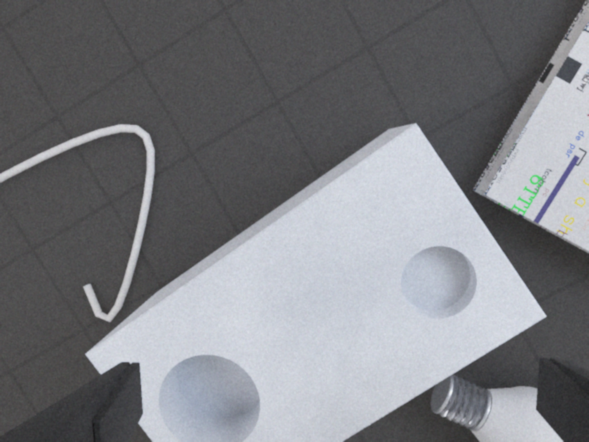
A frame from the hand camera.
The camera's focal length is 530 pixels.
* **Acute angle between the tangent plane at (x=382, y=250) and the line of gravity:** 90°
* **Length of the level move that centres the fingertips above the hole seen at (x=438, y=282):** 33mm
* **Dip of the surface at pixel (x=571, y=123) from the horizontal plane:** 0°
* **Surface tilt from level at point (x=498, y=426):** 27°
